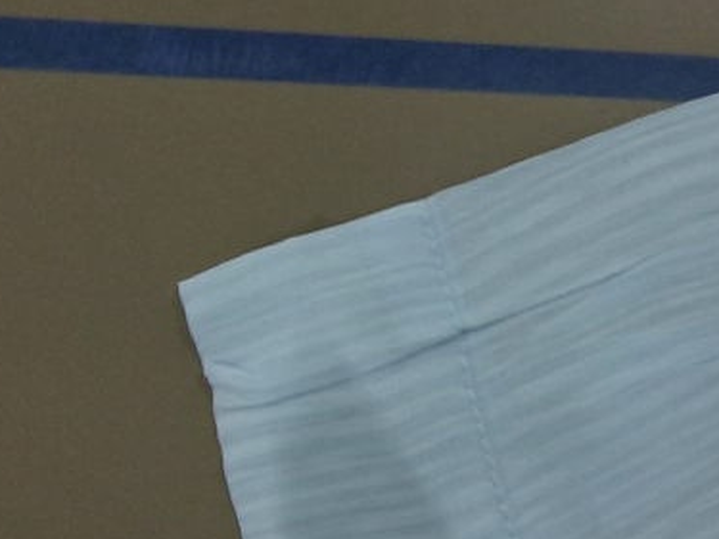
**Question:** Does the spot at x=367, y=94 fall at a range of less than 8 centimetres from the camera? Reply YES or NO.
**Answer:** NO

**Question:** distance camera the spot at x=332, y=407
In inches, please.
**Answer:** around 6.6 inches

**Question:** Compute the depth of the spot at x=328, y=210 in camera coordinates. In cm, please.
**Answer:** around 17.2 centimetres

